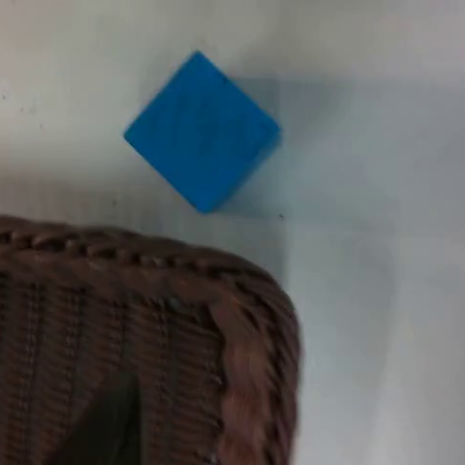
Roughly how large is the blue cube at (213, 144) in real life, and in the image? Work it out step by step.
Real size ≈ 5.2 cm
Opposite edges: (158, 93), (246, 175)
Apparent size = √((246 - 158)² + (175 - 93)²) = 120 px
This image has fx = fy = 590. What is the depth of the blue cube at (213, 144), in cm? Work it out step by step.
Distance = focal length × real size / apparent size = 590 × 5.2 / 120 = 25.6 cm
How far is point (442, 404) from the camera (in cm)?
28.2
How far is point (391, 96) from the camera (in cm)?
28.0
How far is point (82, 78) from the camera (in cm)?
30.9
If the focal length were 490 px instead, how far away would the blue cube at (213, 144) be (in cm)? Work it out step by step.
Distance = focal length × real size / apparent size = 490 × 5.2 / 120 = 21.2 cm
